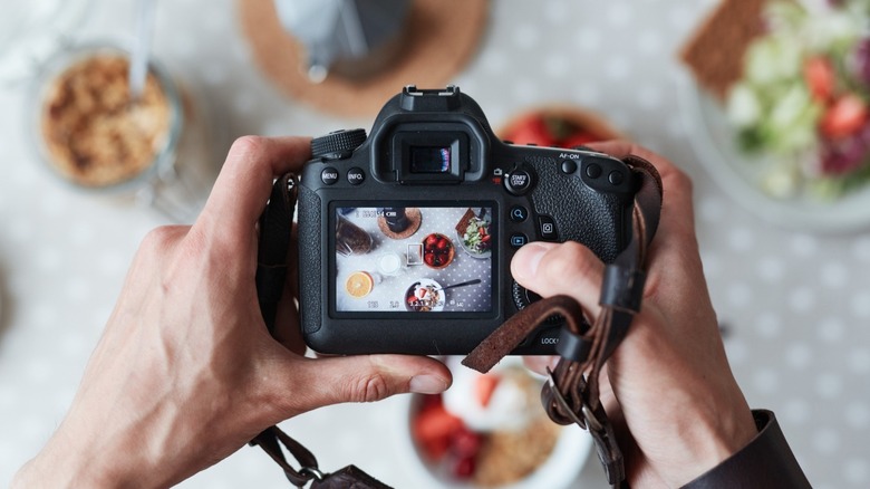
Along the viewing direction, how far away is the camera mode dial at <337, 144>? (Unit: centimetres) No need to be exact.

58 centimetres

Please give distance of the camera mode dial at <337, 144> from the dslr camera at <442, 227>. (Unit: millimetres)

58 millimetres

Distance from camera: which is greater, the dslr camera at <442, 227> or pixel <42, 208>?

pixel <42, 208>

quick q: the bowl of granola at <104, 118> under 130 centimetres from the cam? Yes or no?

yes

